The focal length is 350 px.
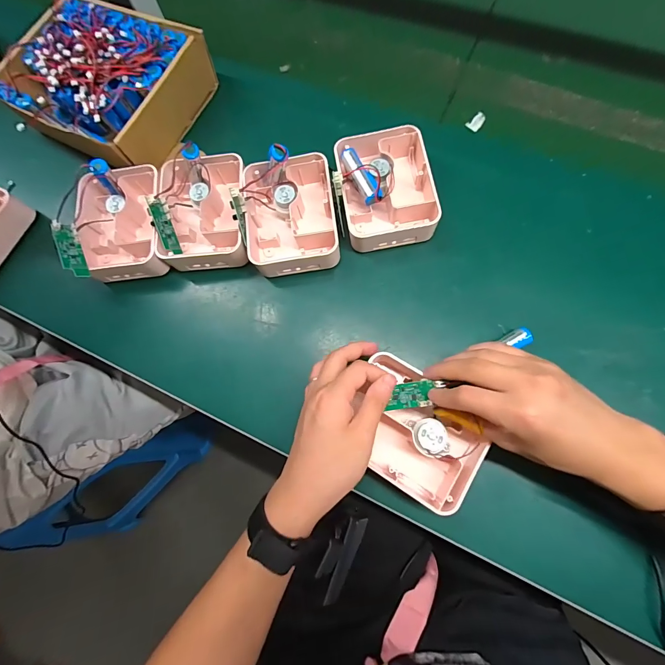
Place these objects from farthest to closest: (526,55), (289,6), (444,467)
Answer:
(289,6), (526,55), (444,467)

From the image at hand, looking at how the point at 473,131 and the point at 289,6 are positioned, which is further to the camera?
the point at 289,6

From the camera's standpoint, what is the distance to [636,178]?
407 millimetres

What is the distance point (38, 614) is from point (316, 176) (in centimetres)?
115.5

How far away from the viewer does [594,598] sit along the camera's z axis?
0.316m

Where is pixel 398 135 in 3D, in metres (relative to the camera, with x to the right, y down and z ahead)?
(0.075, -0.226, 0.396)

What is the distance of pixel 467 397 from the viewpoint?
0.271 metres

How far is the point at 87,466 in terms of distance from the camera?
56.7cm

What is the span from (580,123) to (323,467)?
1.694 feet

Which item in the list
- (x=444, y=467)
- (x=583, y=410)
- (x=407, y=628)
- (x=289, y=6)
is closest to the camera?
(x=583, y=410)

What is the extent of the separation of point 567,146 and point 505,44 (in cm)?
19.3

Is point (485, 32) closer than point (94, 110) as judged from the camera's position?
No

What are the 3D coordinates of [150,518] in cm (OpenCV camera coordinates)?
(-51.9, 52.8, 99.8)

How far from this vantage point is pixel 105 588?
3.013ft

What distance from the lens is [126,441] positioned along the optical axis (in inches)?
22.86

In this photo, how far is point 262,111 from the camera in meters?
0.469

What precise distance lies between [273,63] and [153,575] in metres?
1.257

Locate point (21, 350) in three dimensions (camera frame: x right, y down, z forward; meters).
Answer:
(-0.560, 0.032, 0.623)

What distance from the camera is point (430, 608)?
15.65 inches

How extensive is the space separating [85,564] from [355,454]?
39.75 inches

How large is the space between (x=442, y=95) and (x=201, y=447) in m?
1.008

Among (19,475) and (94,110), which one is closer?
(94,110)

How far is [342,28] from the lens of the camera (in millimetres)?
513
